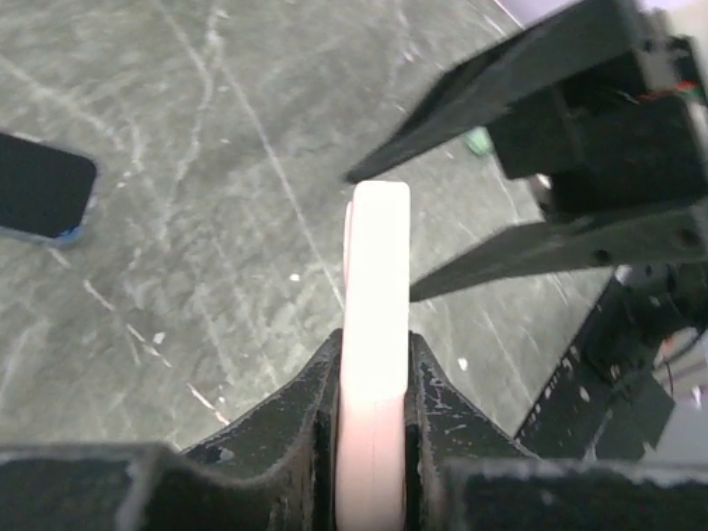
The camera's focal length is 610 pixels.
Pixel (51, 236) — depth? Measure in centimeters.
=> It's 42.2 centimeters away.
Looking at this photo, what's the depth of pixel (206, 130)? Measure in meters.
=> Pixel (206, 130) sits about 0.512 meters away.
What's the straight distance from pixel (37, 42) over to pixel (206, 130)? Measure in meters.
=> Around 0.140 meters.
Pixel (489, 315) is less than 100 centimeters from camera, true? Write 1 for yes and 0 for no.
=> 1
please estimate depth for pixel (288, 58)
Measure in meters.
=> Pixel (288, 58) sits about 0.580 meters away.
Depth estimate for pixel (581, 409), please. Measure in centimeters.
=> Somewhere near 53.6 centimeters.
